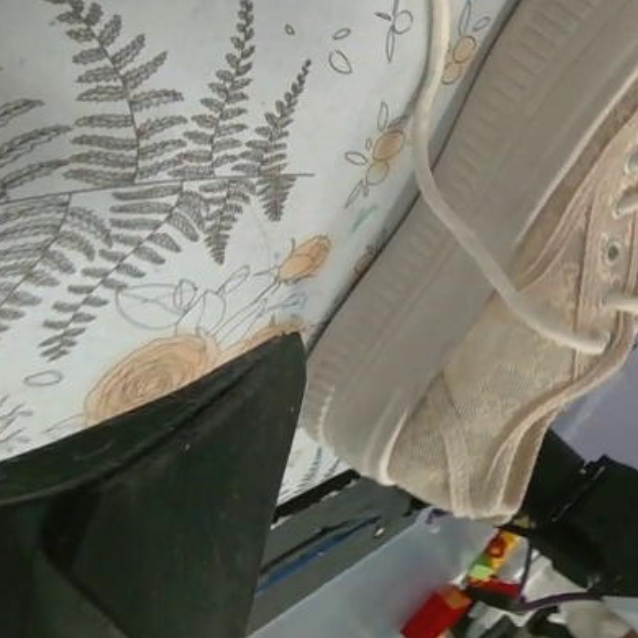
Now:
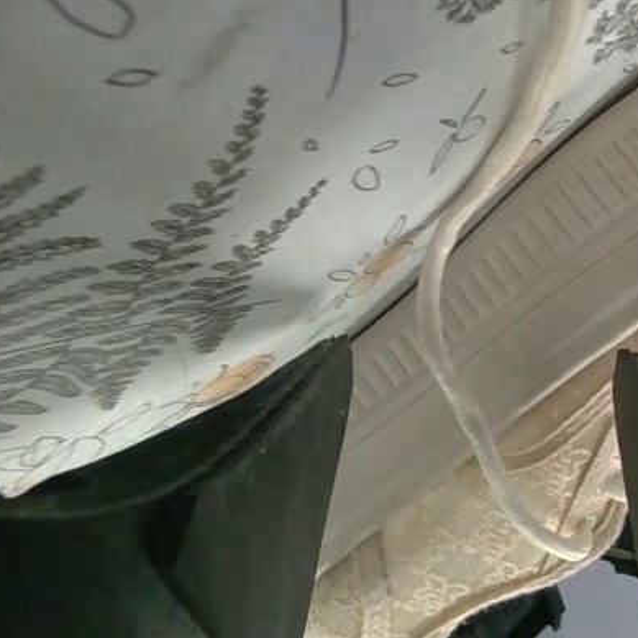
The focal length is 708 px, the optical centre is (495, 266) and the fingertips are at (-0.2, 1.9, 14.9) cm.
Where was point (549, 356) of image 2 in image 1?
[524, 194]
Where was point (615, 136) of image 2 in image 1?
[525, 21]
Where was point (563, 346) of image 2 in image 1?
[530, 184]
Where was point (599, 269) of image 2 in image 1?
[539, 118]
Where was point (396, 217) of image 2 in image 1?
[378, 103]
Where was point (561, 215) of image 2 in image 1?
[505, 89]
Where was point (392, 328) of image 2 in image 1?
[416, 221]
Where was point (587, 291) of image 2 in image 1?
[535, 137]
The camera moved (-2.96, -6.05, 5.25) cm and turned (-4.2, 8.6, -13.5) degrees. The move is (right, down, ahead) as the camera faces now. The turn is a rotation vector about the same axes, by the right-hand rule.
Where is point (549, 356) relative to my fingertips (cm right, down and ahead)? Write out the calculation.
In image 1: (524, 194)
Lens distortion: small
Corrected for the turn = (524, 194) rotated by (4.2, -8.6, 13.5) degrees = (441, 137)
Shift in y = 137 - 356 = -219 px
Pixels from centre = 137 - 266 = -129 px
Depth = (focal length × move down - pixels from centre × move ahead) / shift = (708 × (-6.05) - (-129) × 5.25) / (-219) = (-4283.4 - (-677.25)) / (-219) = -3606.15 / (-219) = 16.5 cm
Right of the camera = (x - centre x) × depth / focal length = (549 - 495) × 16.5 / 708 = 1.3 cm
Down from the camera = (y - centre y) × depth / focal length = (356 - 266) × 16.5 / 708 = 2.1 cm
From the fingertips = (right, down, depth) - fingertips = (1.3, 2.1, 16.5) - (-0.2, 1.9, 14.9) = (1.5, 0.2, 1.6) cm
Between the fingers? maybe
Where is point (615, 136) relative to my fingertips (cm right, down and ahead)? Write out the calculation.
In image 1: (525, 21)
Lens distortion: small
Corrected for the turn = (525, 21) rotated by (4.2, -8.6, 13.5) degrees = (483, -36)
Shift in y = -36 - 136 = -172 px
Pixels from centre = -36 - 266 = -302 px
Depth = (focal length × move down - pixels from centre × move ahead) / shift = (708 × (-6.05) - (-302) × 5.25) / (-172) = (-4283.4 - (-1585.5)) / (-172) = -2697.9 / (-172) = 15.7 cm
Right of the camera = (x - centre x) × depth / focal length = (615 - 495) × 15.7 / 708 = 2.7 cm
Down from the camera = (y - centre y) × depth / focal length = (136 - 266) × 15.7 / 708 = -2.9 cm
From the fingertips = (right, down, depth) - fingertips = (2.7, -2.9, 15.7) - (-0.2, 1.9, 14.9) = (2.9, -4.8, 0.8) cm
Between the fingers? no
